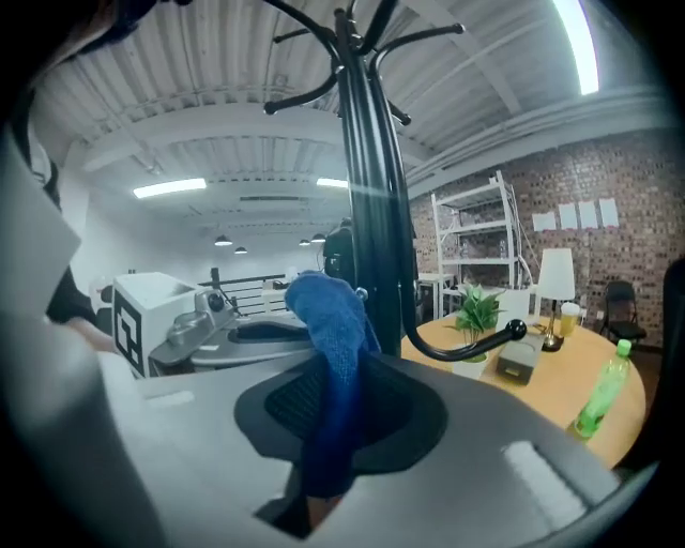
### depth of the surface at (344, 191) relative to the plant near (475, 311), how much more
Just about 3.23 m.

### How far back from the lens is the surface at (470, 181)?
That's 1.99 m.

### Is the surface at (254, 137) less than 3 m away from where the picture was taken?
Yes

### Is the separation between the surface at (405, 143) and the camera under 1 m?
No

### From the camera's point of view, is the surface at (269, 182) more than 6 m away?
No

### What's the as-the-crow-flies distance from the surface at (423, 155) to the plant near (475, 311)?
That's roughly 2.80 m.

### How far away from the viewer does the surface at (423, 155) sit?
It's roughly 2.13 m from the lens.

